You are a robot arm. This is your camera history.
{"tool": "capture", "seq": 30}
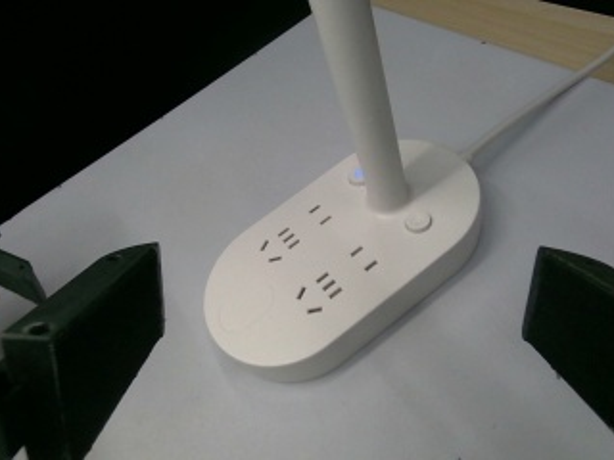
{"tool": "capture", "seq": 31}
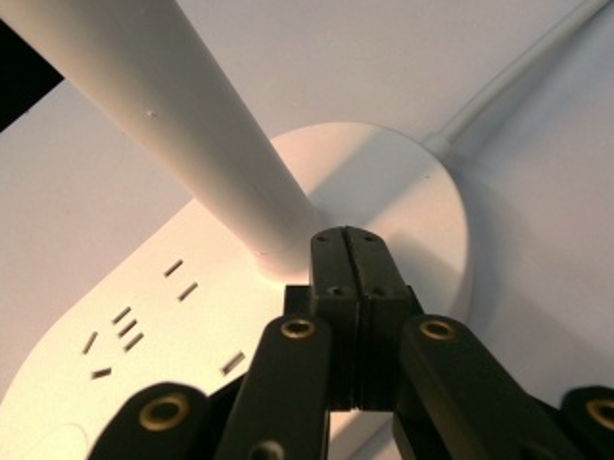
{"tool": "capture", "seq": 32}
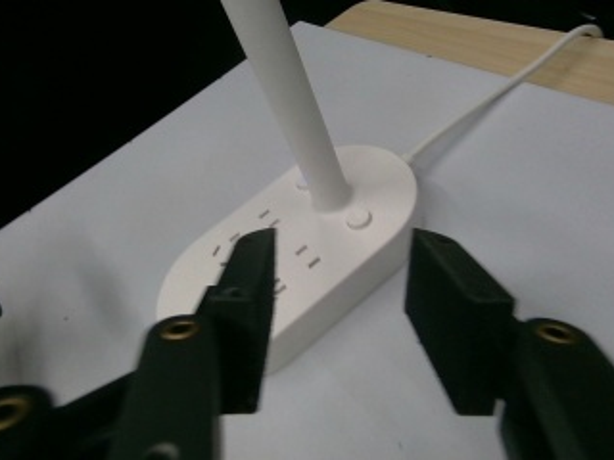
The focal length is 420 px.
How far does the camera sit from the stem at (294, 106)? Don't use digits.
twenty centimetres
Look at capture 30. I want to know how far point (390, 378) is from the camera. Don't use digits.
twenty-two centimetres
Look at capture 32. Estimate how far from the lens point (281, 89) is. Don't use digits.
nineteen centimetres
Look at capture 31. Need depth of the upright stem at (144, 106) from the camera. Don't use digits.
seven centimetres
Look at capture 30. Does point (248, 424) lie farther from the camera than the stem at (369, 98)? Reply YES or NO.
YES
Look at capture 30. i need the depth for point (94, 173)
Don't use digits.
forty-two centimetres
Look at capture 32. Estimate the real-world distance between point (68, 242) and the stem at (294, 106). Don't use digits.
twenty-nine centimetres
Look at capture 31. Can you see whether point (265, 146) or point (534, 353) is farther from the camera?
point (534, 353)
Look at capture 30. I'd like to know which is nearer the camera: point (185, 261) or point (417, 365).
point (417, 365)
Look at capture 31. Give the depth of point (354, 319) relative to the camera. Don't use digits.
seven centimetres
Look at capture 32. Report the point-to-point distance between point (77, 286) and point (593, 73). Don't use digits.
forty-three centimetres
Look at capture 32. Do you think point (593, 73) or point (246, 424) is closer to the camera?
point (246, 424)
